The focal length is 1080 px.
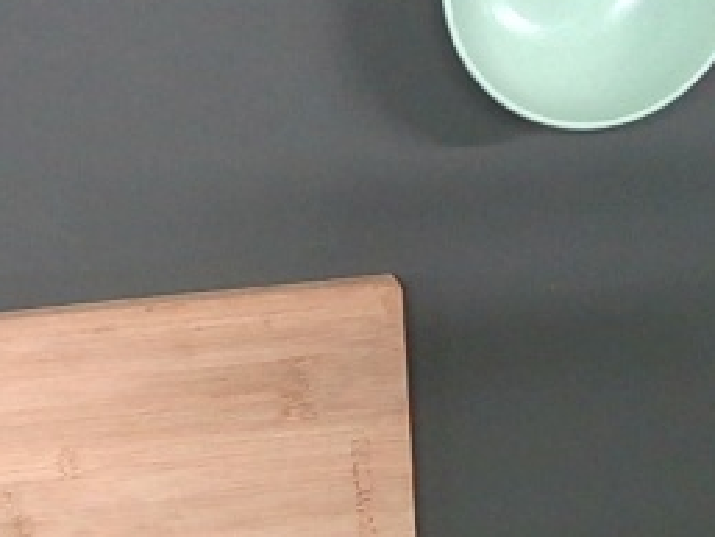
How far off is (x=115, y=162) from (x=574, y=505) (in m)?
0.32

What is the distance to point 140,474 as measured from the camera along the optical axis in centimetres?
56.6

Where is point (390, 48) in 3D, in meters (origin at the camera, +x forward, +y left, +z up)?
(0.537, -0.015, 0.108)

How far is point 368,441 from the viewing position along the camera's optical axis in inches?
22.84

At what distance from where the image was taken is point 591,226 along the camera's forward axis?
22.84 inches

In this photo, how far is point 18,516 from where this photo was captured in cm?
56.3

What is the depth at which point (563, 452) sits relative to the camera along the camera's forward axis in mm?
616

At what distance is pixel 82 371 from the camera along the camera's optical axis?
544mm

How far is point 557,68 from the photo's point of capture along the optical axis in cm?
52.8

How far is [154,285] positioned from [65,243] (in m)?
0.05

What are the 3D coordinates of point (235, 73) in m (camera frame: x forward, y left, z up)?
(0.528, 0.061, 0.096)

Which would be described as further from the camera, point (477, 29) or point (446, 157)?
point (446, 157)

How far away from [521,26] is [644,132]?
9.1 centimetres

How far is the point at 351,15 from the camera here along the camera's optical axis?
529 millimetres

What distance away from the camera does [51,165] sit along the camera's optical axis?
525 millimetres

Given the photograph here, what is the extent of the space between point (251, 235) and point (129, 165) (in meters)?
0.07

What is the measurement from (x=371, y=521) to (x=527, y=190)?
19.5cm

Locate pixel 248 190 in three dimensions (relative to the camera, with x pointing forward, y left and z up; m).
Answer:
(0.546, 0.056, 0.040)

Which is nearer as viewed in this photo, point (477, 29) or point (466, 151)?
point (477, 29)

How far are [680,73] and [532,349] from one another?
0.537ft
